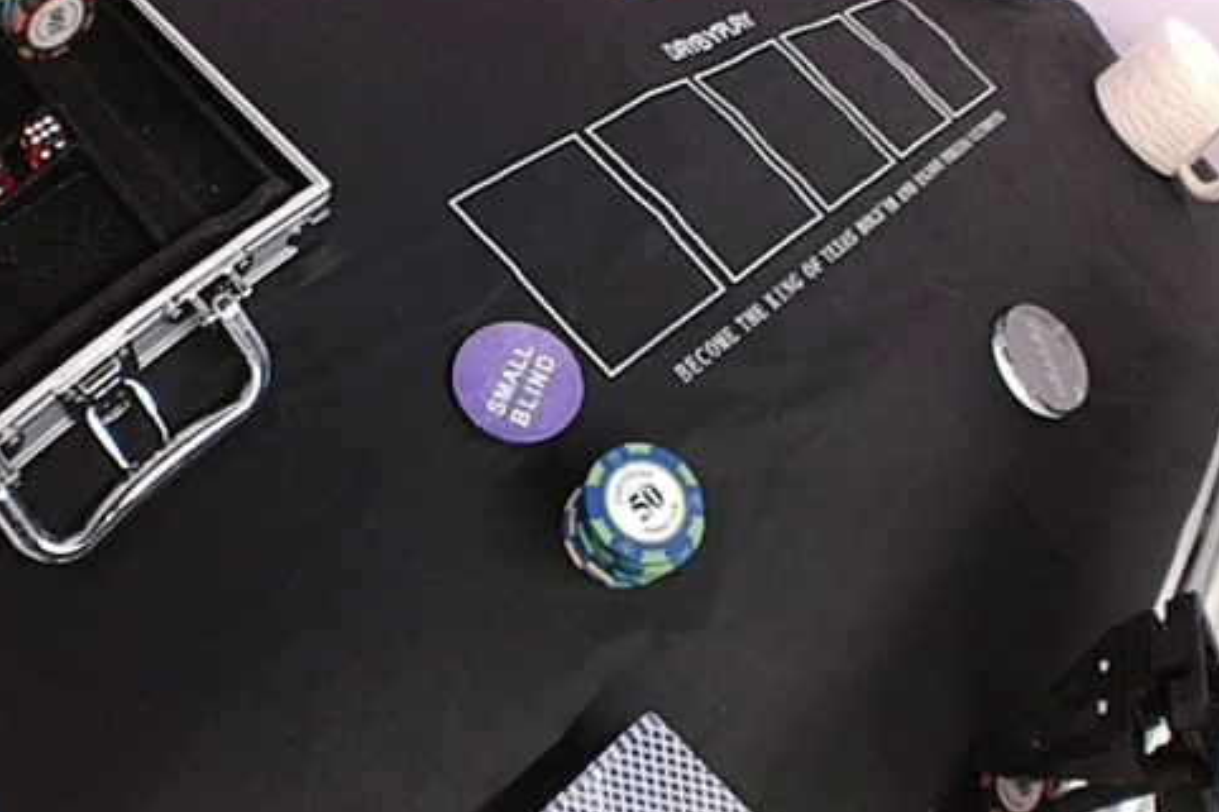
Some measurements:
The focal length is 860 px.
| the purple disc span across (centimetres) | 4.6 |
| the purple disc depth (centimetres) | 30.3 |
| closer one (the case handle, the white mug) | case handle |
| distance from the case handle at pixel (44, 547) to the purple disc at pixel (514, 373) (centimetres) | 17.0 |
